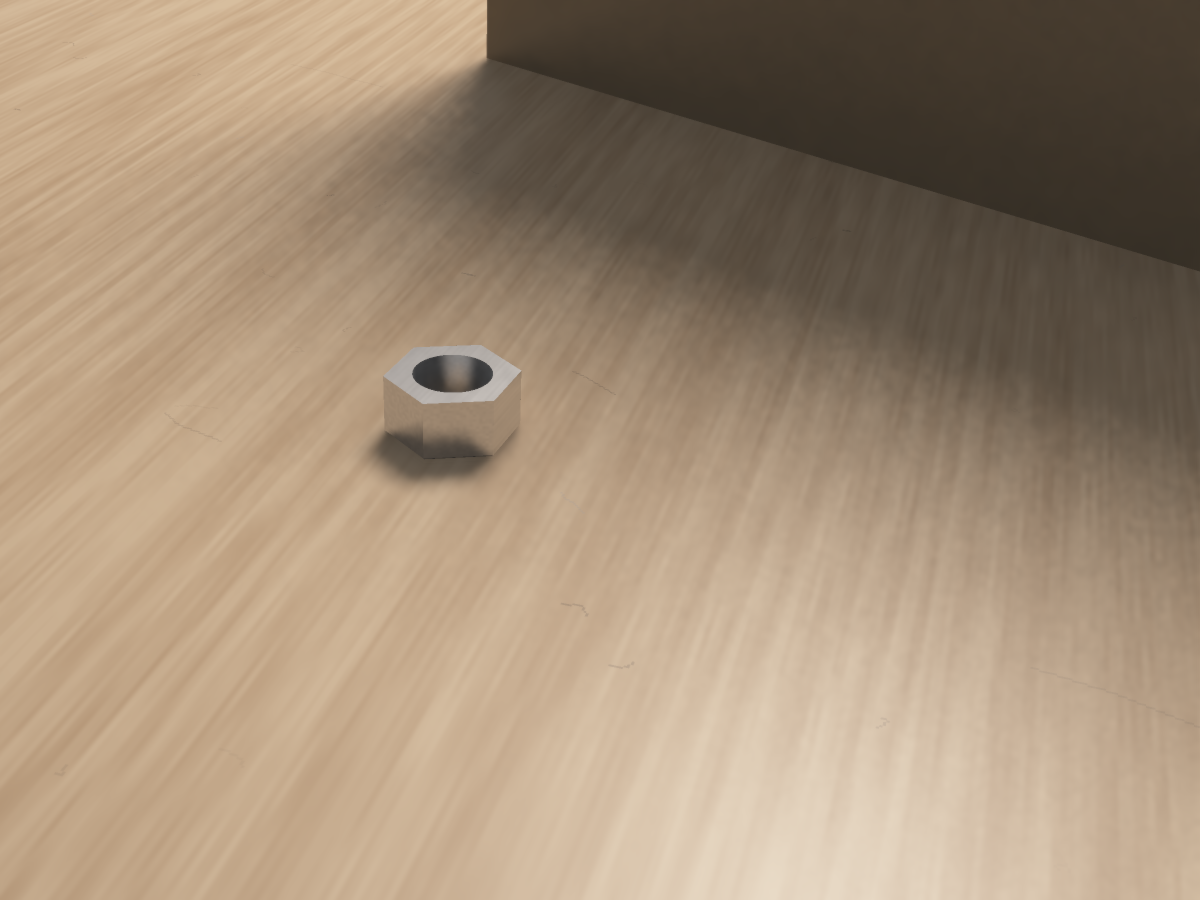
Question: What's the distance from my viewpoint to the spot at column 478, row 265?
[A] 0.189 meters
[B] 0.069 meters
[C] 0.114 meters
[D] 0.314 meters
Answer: [D] 0.314 meters

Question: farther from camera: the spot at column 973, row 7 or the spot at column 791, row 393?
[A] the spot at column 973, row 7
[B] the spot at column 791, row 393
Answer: [A] the spot at column 973, row 7

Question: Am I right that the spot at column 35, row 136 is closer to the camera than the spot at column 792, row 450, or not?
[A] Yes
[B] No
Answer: [B] No

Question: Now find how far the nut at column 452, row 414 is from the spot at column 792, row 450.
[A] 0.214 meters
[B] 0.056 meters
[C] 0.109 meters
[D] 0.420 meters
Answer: [B] 0.056 meters

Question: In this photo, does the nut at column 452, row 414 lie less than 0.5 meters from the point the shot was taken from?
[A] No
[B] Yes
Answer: [B] Yes

